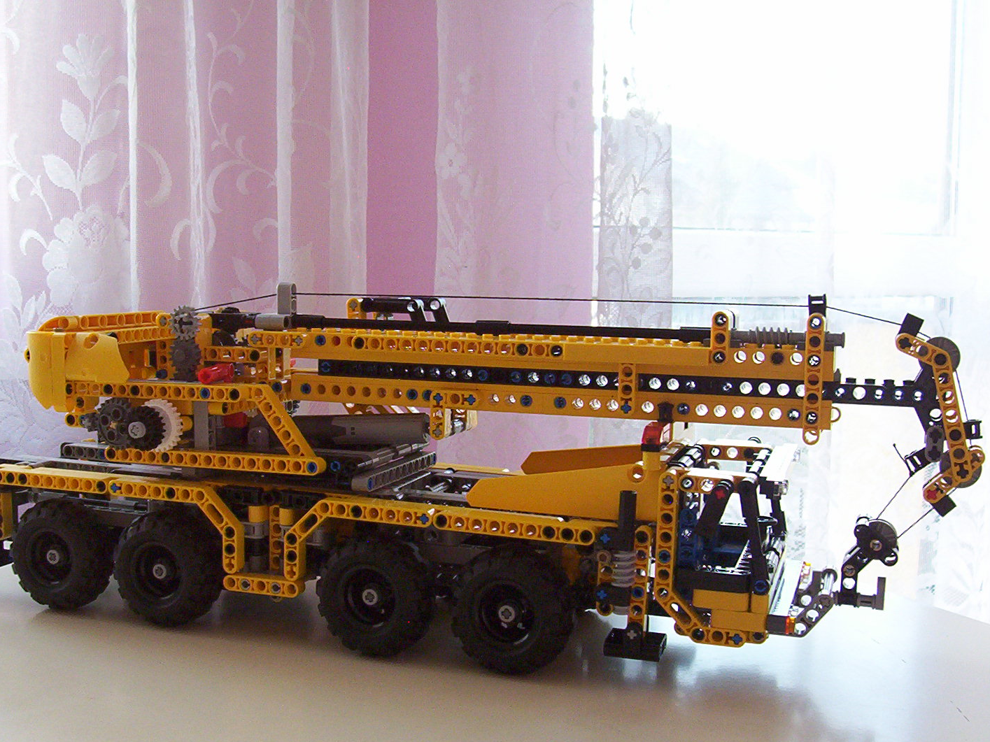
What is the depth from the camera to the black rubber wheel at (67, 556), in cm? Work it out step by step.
Edge pixels: (61, 504), (61, 609)
Actual span across the line of sight ≈ 5.2 cm
Span in pixels = 609 - 504 = 105 px
Focal length ≈ 1420 px
Depth = focal length * actual span / span in pixels = 1420 * 5.2 / 105 = 70.3 cm
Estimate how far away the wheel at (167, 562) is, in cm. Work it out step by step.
Edge pixels: (167, 510), (167, 626)
Actual span across the line of sight ≈ 5.6 cm
Span in pixels = 626 - 510 = 116 px
Depth = focal length * actual span / span in pixels = 1420 * 5.6 / 116 = 68.6 cm
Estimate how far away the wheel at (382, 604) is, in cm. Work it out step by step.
Edge pixels: (374, 538), (375, 657)
Actual span across the line of sight ≈ 5.4 cm
Span in pixels = sqrt((375 - 374)^2 + (657 - 538)^2) = 119 px
Depth = focal length * actual span / span in pixels = 1420 * 5.4 / 119 = 64.4 cm
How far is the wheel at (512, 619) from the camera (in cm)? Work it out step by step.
Edge pixels: (512, 550), (512, 674)
Actual span across the line of sight ≈ 5.4 cm
Span in pixels = 674 - 550 = 124 px
Depth = focal length * actual span / span in pixels = 1420 * 5.4 / 124 = 61.8 cm
